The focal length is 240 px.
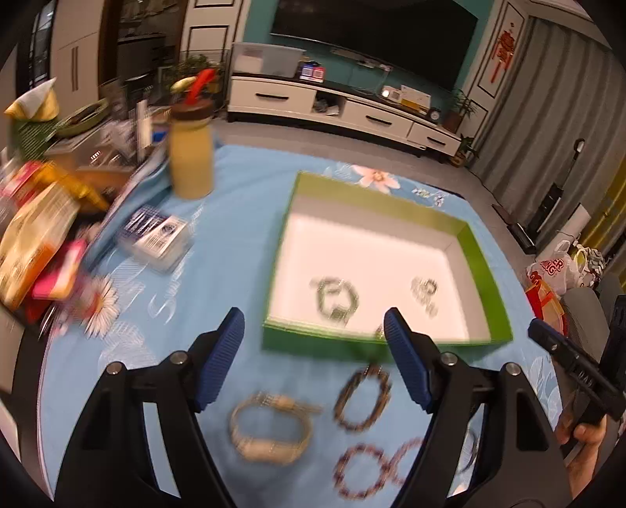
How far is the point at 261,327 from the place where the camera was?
0.227 meters

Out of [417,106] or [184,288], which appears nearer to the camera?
[184,288]

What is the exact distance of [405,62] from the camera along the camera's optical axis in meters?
1.471

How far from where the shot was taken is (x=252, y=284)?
257 mm

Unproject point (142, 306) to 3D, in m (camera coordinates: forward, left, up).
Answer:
(0.202, 0.180, -0.062)

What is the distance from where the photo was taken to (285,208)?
355mm

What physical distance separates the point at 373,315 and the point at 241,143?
143.5cm

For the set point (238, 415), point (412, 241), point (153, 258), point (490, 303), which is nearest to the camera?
point (238, 415)

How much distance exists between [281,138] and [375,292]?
152.5cm

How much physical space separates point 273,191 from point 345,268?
173 millimetres

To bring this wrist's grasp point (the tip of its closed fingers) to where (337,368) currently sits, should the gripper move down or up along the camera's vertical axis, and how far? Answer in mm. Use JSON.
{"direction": "down", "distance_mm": 85}

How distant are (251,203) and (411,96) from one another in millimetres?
2147

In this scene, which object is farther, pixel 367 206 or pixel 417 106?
pixel 417 106

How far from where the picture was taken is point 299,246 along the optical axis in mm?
307

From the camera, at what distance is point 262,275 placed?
26.9 cm

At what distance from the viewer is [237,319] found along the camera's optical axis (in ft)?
0.327

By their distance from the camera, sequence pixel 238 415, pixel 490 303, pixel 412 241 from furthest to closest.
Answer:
1. pixel 412 241
2. pixel 490 303
3. pixel 238 415

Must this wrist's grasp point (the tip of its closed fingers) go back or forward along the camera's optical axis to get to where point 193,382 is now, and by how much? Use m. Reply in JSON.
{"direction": "back", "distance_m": 0.069}

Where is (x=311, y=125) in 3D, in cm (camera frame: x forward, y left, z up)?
(171.3, 1.4, 95.6)

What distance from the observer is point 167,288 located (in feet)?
0.736

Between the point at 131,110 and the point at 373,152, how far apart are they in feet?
5.769

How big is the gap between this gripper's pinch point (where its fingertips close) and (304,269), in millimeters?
155

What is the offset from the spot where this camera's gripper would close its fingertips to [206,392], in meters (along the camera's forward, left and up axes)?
(-0.068, 0.034, -0.012)

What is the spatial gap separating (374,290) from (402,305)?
4.1 cm

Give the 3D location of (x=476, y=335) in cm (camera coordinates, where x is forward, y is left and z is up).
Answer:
(25.3, -22.0, -11.9)

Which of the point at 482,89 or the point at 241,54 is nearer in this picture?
the point at 241,54

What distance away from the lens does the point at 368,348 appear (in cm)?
18.1
